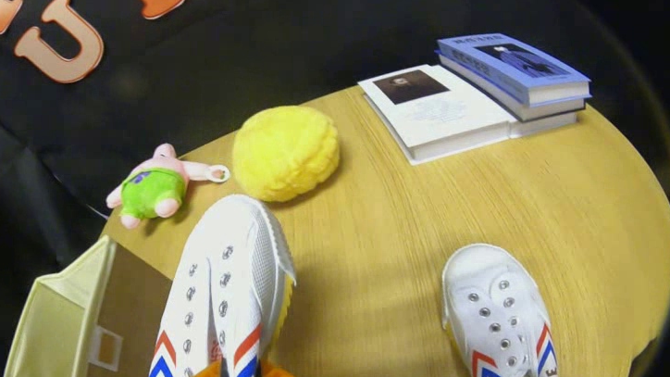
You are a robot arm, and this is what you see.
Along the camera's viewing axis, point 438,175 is 38.6 centimetres out.
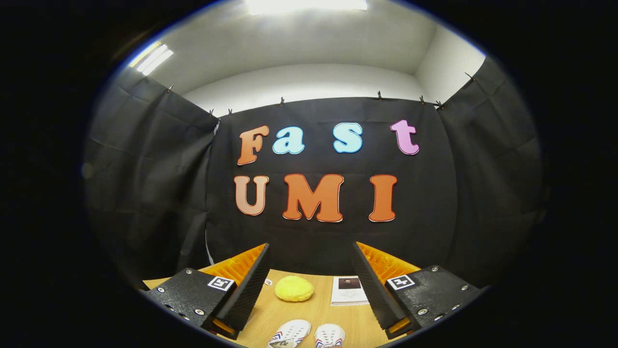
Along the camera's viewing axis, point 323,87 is 164.0 centimetres out.
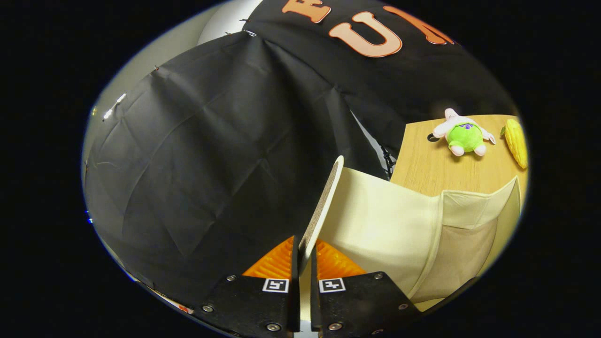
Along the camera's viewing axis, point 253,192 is 62.6 centimetres out.
